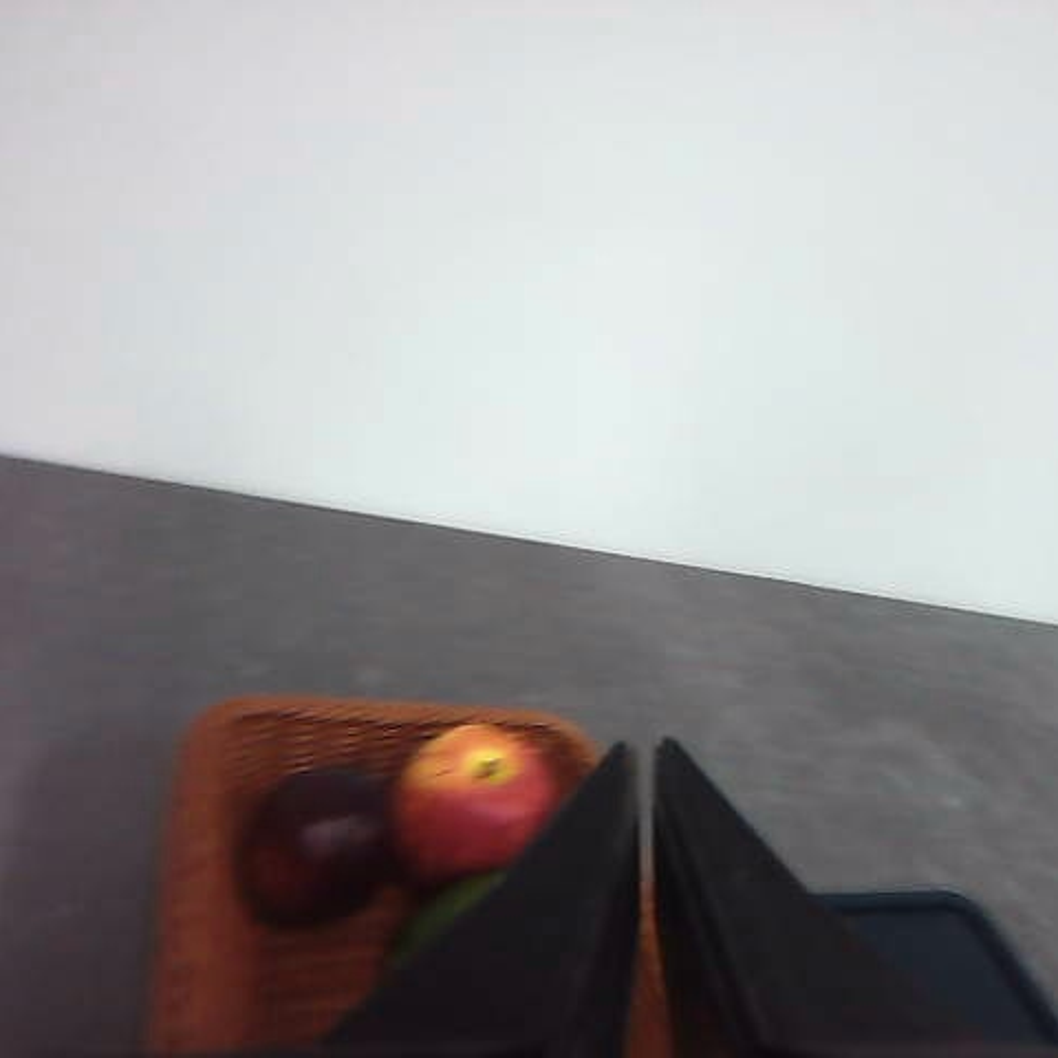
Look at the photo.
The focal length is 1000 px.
What sign is the dark purple fruit at 314,854's horizontal offset from centre if leftward counts as positive, negative or positive?
Answer:
positive
Suppose the left side of the image were blacked out. Would the dark purple fruit at 314,854 be hidden?
Answer:
yes
